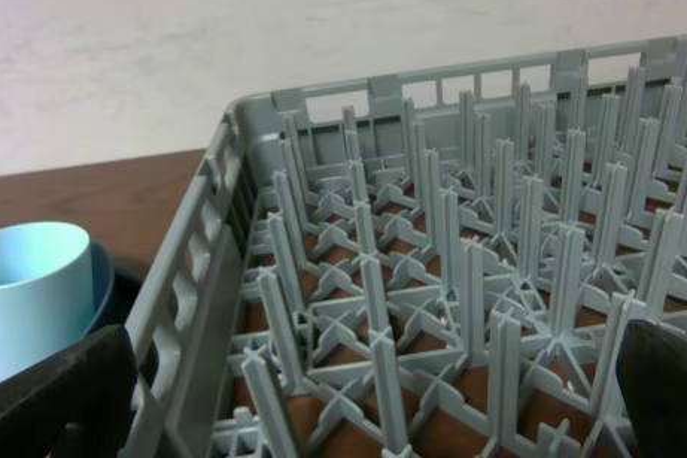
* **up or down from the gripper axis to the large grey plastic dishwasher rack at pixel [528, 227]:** Down
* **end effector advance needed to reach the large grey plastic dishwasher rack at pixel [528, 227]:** 21.0 cm
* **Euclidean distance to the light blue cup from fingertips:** 25.8 cm
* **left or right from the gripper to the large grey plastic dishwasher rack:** Right
